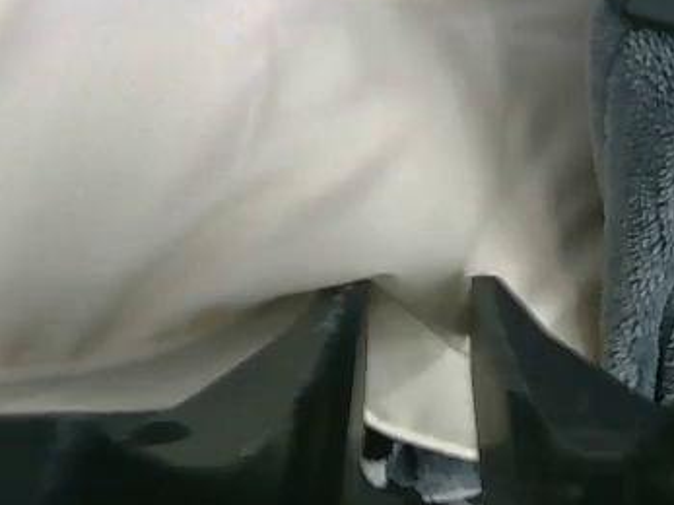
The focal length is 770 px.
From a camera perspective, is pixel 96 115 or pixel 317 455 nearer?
pixel 317 455

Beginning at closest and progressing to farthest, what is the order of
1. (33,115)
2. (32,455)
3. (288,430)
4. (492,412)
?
(32,455) → (288,430) → (492,412) → (33,115)

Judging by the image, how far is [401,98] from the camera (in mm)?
192

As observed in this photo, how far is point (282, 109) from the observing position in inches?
7.14

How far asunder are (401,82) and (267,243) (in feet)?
0.184

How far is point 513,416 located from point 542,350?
0.068 ft

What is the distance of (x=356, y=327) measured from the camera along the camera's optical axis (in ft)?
0.423

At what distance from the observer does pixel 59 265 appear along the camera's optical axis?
163mm

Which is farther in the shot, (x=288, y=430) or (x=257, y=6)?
(x=257, y=6)

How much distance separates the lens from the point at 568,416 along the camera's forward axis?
7.9 cm

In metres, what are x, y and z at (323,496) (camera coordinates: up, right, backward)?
(-0.029, -0.001, -0.093)

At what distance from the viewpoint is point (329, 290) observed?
0.455 ft

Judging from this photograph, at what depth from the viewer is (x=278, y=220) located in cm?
17.6

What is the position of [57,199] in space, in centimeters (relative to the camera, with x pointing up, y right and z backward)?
(1.1, -5.6, -16.1)

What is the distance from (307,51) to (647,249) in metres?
0.094

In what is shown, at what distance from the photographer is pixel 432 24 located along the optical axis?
204 mm

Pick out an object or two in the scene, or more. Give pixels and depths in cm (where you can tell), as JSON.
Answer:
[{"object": "pillow", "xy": [162, 84], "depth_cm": 17.0}, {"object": "pillowcase", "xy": [395, 123]}]

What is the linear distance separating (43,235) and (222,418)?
0.303ft
